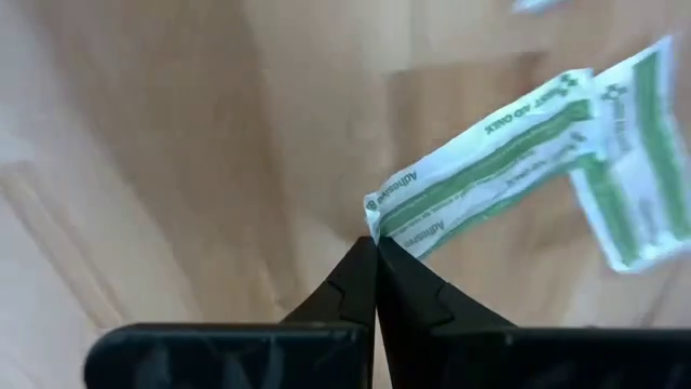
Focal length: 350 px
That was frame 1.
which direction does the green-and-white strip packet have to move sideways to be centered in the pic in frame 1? left
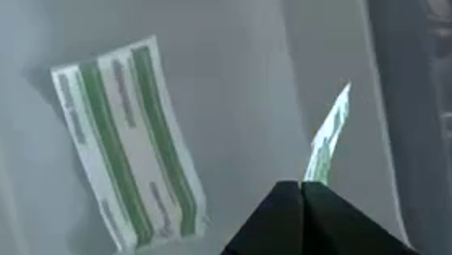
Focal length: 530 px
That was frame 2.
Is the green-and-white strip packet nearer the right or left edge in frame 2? left
